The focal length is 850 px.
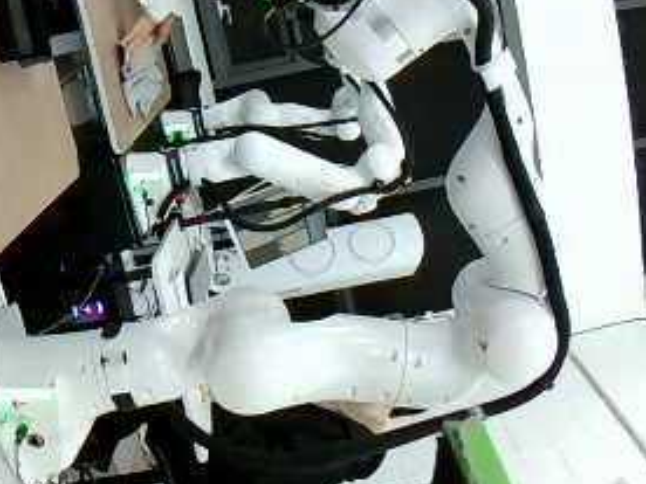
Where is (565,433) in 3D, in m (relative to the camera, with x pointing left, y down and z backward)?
(-1.243, 0.968, -4.131)

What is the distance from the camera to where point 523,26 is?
4.643 m

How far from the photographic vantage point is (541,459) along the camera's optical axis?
3.962 meters

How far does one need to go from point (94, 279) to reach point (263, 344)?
1.381 meters

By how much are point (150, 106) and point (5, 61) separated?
67.05 inches

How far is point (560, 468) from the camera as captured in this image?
3834mm

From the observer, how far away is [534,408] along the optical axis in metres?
4.421

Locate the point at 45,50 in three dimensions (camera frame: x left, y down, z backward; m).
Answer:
(0.348, -0.243, -1.014)

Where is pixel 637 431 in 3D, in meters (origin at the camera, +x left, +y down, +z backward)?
(-1.554, 0.922, -3.907)

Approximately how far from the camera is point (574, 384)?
455.3cm

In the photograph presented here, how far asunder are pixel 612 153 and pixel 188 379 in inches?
171.42

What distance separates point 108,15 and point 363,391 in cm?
156.3

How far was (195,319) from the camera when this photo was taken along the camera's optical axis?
108.1 centimetres

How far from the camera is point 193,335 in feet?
3.486

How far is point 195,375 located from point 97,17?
4.292 feet

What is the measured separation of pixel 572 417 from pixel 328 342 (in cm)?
359.3

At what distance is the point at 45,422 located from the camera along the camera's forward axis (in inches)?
40.24

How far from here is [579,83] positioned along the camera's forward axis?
15.625ft
